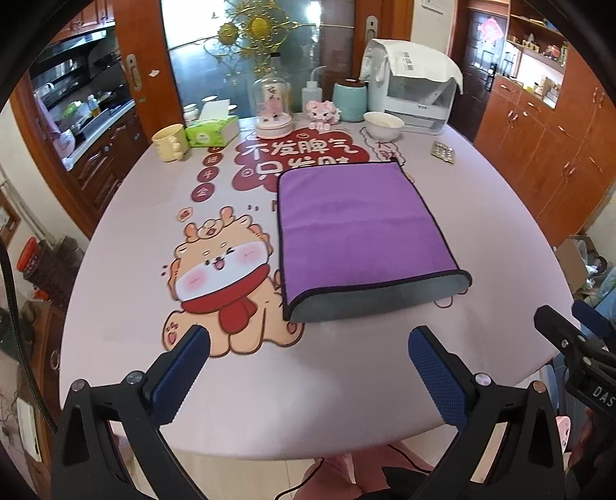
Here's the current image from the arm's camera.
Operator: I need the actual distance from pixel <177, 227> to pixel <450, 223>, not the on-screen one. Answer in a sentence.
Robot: The 3D distance between pixel <177, 227> and pixel <450, 223> comes to 53.6cm.
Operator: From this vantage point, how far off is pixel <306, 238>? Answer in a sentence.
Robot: The distance from the camera to pixel <306, 238> is 37.9cm.
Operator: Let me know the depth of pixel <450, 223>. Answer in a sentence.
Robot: In camera coordinates, pixel <450, 223> has a depth of 40.7cm.
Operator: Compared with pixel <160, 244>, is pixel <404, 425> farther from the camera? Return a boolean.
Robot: false
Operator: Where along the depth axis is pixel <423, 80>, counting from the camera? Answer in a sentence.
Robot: The estimated depth of pixel <423, 80> from the camera is 47.3cm.
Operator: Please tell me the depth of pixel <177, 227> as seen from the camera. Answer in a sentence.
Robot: The depth at pixel <177, 227> is 40.6cm.
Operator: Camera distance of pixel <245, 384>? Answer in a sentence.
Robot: The estimated depth of pixel <245, 384> from the camera is 25.9cm.
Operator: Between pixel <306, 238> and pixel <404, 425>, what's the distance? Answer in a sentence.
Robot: The direct distance between pixel <306, 238> and pixel <404, 425> works out to 31.2cm.
